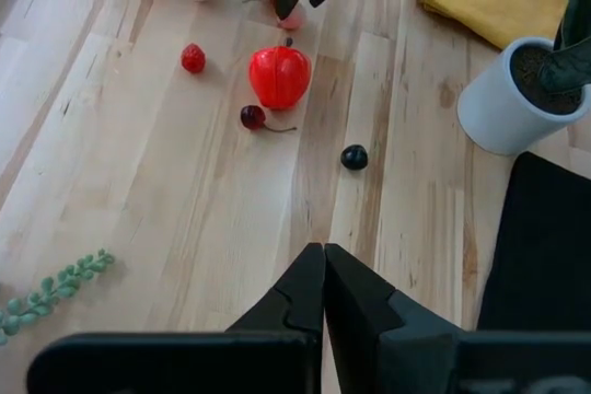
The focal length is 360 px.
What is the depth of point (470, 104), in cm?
37.4
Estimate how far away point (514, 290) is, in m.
0.33
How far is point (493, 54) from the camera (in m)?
0.43
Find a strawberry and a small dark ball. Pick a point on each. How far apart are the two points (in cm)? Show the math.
Strawberry: pixel (193, 60), depth ≈ 33.3 cm
Small dark ball: pixel (354, 157), depth ≈ 33.0 cm
Difference in the image plane ≈ 17.6 cm
Depth difference = 33.3 - 33.0 = 0.3 cm
Distance = √(difference in the image plane² + depth difference²) = √(17.6² + 0.3²) = 17.6 cm
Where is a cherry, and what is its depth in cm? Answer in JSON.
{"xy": [252, 111], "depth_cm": 32.5}
